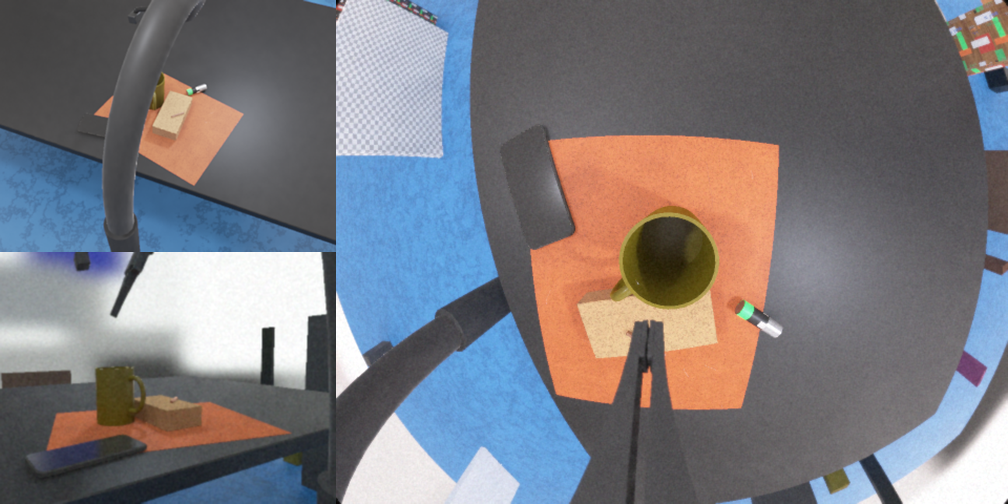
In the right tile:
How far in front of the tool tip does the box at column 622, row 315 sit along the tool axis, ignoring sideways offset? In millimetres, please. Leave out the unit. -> 123
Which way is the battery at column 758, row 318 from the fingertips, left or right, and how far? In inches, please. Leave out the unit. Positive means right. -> +4.6
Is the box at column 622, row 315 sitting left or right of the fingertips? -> left
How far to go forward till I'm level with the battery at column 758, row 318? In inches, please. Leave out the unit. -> 5.2
